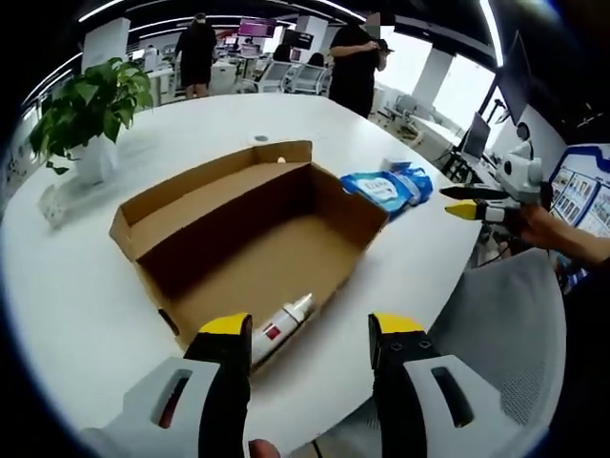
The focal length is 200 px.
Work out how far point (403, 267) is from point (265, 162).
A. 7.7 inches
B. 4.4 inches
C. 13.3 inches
C. 13.3 inches
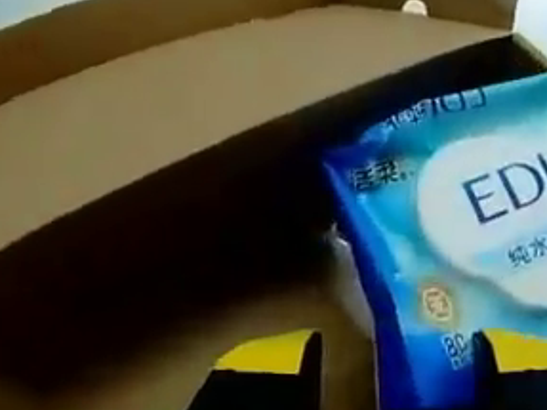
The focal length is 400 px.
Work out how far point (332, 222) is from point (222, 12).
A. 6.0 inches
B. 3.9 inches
A. 6.0 inches
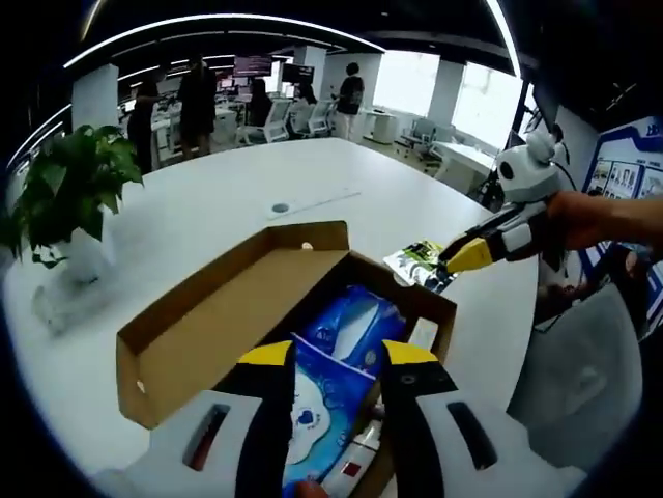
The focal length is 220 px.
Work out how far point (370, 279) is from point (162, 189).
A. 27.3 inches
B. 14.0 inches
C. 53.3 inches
A. 27.3 inches
